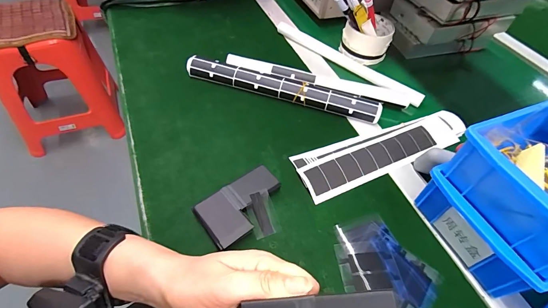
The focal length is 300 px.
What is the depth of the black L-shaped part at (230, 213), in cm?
33.4
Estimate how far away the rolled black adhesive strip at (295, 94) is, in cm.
45.8
